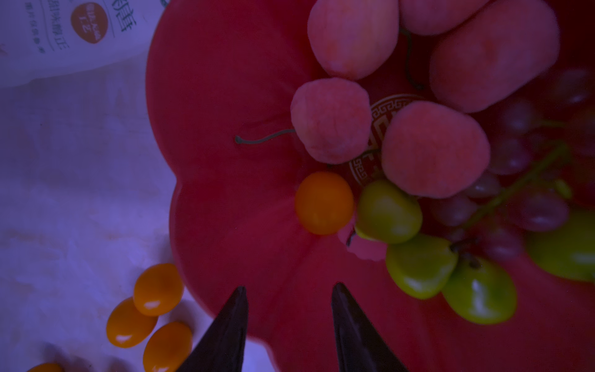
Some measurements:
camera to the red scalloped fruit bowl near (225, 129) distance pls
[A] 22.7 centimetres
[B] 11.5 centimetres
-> B
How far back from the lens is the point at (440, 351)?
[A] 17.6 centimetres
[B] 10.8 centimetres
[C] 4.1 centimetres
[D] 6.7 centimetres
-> B
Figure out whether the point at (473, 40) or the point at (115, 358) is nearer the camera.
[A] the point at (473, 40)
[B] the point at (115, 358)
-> A
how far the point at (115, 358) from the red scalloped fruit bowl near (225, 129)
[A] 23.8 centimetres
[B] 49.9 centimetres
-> A
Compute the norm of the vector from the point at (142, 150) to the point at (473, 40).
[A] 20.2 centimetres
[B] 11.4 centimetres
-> A
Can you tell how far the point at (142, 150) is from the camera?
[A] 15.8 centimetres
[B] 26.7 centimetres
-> A
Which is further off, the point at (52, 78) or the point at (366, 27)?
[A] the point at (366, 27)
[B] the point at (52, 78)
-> B
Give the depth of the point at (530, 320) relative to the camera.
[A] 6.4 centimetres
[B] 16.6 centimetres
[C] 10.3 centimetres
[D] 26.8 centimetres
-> C
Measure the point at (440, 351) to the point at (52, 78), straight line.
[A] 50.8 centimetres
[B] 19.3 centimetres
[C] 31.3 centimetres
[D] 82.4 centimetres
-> C
